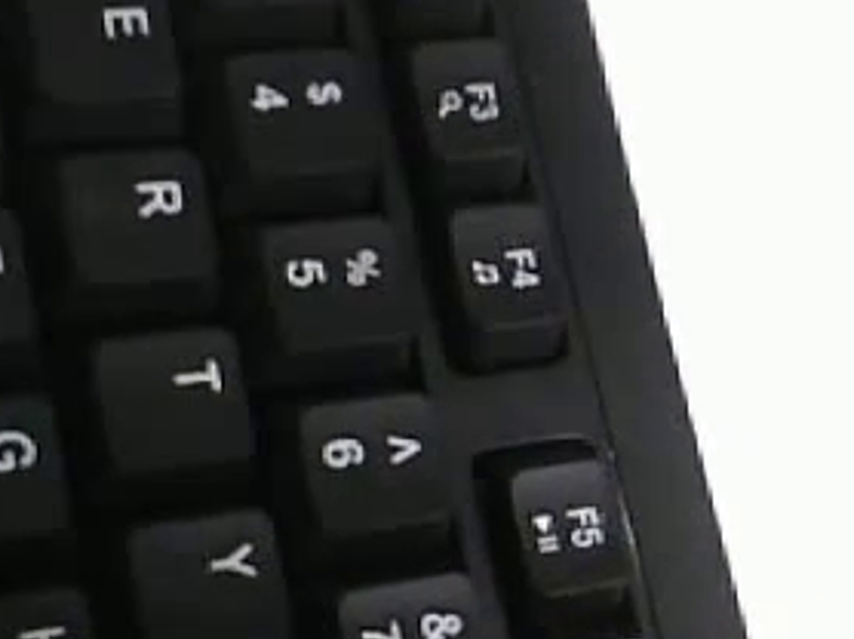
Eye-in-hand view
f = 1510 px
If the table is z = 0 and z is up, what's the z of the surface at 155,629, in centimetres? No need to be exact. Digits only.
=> 2
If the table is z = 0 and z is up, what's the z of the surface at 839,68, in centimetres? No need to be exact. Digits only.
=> 0
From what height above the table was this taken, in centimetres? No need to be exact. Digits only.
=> 16
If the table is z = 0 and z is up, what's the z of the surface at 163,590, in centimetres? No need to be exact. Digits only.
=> 2
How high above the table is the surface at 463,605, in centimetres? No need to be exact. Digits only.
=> 2
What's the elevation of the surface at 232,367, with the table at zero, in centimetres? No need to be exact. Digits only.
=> 2
